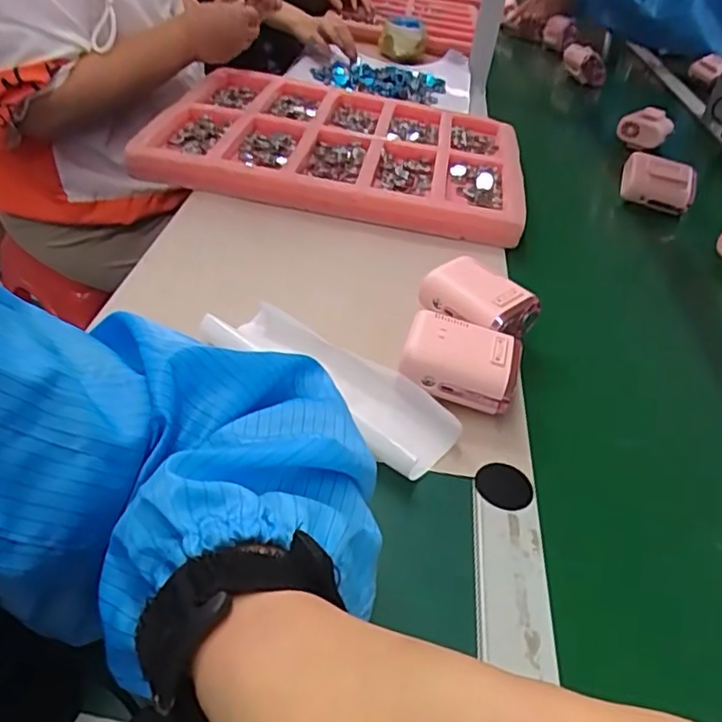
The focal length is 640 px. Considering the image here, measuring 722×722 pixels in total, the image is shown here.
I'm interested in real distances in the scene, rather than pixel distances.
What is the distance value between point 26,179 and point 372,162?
54.0 cm

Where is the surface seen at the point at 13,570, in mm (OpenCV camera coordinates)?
(-121, 73, 222)

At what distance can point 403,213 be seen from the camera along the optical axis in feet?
2.29

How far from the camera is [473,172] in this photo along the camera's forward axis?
811mm

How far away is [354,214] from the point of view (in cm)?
69.8

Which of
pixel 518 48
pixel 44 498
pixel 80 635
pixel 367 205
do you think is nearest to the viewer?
pixel 44 498

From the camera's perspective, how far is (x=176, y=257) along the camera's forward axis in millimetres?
693

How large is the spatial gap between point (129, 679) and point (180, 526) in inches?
2.27

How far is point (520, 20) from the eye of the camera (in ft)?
5.92

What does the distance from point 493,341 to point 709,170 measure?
0.96 meters

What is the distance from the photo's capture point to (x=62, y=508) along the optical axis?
238mm

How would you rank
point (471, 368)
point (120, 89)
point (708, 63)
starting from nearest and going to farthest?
point (471, 368), point (120, 89), point (708, 63)

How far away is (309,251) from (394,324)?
0.13 m

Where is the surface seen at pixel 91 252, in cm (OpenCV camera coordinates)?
(-42.9, -17.2, 101.8)

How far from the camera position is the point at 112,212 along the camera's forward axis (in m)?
0.99

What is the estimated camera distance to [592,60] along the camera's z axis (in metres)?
1.41

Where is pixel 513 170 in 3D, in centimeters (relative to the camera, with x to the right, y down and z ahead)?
(19.6, -24.4, 82.0)

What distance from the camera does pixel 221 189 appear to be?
706 millimetres

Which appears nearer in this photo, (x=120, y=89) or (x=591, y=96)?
(x=120, y=89)

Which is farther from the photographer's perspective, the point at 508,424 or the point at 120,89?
the point at 120,89

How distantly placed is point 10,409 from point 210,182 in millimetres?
516

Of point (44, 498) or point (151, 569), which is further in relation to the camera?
point (44, 498)

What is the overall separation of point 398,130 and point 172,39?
0.38 metres
